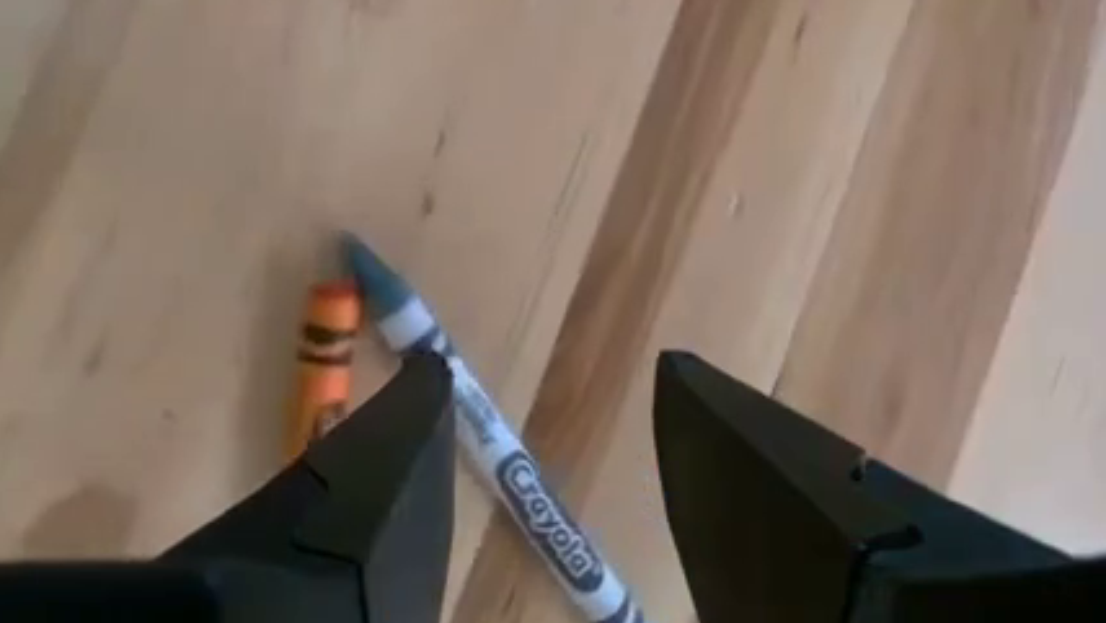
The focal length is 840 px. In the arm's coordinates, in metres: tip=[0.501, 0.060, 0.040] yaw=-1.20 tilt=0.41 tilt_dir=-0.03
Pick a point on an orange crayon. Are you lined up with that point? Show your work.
Orange crayon: at (324, 352)
Going straight down, the gripper lands at: (509, 351)
Error right in the picture ≈ -0.032 m
Error up in the picture ≈ 0.002 m
Picture right, in the arm's axes = (cos(yaw), sin(yaw)) = (cos(-1.20), sin(-1.20)) = (0.362, -0.932)
Picture up, in the arm's axes = (-sin(yaw), cos(yaw)) = (0.932, 0.362)
Move = error right × picture right + error up × picture up = -0.032 × (0.362, -0.932) + 0.002 × (0.932, 0.362) = (-0.010, 0.031) m
Target = tip + move = (0.501, 0.060) + (-0.010, 0.031) = (0.491, 0.091) m
Distance to move = √((-0.010)² + 0.031²) = 0.033 m
Lined up (within 0.02 m)? 0.033 ≥ 0.02, so no
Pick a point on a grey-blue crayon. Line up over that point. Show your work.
Grey-blue crayon: at (494, 456)
Going straight down, the gripper lands at: (509, 351)
Error right in the picture ≈ -0.003 m
Error up in the picture ≈ -0.017 m
Picture right, in the arm's axes = (cos(yaw), sin(yaw)) = (cos(-1.20), sin(-1.20)) = (0.362, -0.932)
Picture up, in the arm's axes = (-sin(yaw), cos(yaw)) = (0.932, 0.362)
Move = error right × picture right + error up × picture up = -0.003 × (0.362, -0.932) + (-0.017) × (0.932, 0.362) = (-0.017, -0.003) m
Target = tip + move = (0.501, 0.060) + (-0.017, -0.003) = (0.484, 0.057) m
Distance to move = √((-0.017)² + (-0.003)²) = 0.017 m
Already lined up (within 0.02 m)? 0.017 < 0.02, so yes
